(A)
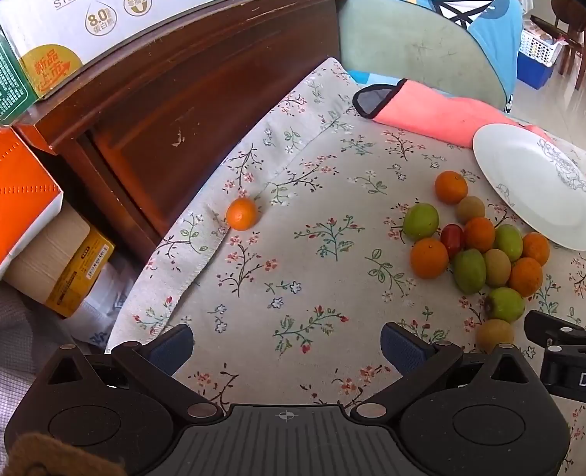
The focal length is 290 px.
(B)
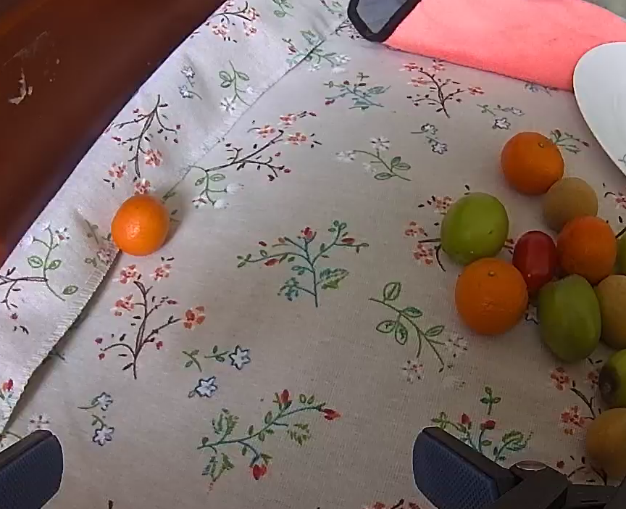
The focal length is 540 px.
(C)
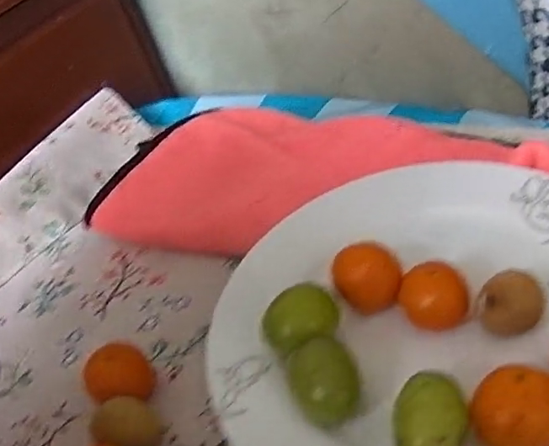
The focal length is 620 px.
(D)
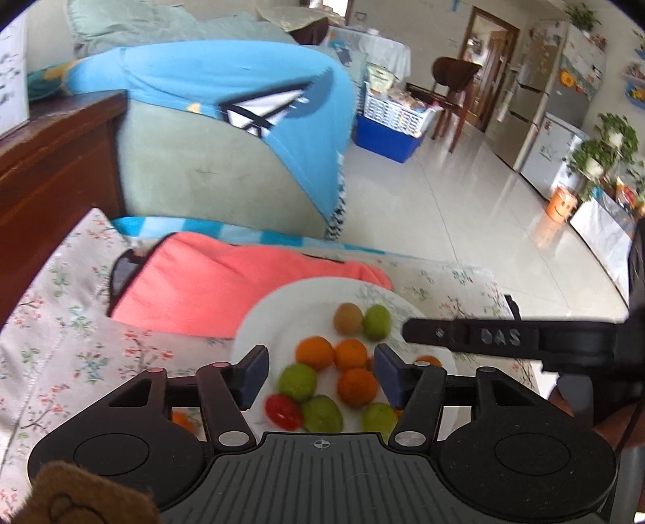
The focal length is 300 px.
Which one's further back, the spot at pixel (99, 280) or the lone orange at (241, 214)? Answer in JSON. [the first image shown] {"estimate": "spot at pixel (99, 280)"}
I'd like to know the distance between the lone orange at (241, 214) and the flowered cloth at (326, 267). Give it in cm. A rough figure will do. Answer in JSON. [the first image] {"estimate_cm": 9}
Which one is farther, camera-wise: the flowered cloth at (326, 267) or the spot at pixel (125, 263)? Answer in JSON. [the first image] {"estimate": "spot at pixel (125, 263)"}
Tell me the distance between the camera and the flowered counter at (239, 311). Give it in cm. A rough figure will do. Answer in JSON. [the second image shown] {"estimate_cm": 24}
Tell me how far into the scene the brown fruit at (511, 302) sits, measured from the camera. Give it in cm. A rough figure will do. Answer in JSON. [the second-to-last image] {"estimate_cm": 23}
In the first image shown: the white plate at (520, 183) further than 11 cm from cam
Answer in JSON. {"estimate": true}
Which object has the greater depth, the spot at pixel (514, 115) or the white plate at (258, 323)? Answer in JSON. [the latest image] {"estimate": "spot at pixel (514, 115)"}
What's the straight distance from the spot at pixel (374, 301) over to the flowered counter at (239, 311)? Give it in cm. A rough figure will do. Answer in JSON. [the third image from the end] {"estimate_cm": 6}
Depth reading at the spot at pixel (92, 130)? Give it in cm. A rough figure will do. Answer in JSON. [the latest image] {"estimate_cm": 25}
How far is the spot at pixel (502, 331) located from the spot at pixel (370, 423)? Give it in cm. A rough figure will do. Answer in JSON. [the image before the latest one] {"estimate_cm": 6}
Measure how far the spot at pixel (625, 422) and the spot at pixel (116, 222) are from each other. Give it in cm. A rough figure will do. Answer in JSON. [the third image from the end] {"estimate_cm": 24}
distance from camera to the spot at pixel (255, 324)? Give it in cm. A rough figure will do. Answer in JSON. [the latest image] {"estimate_cm": 26}
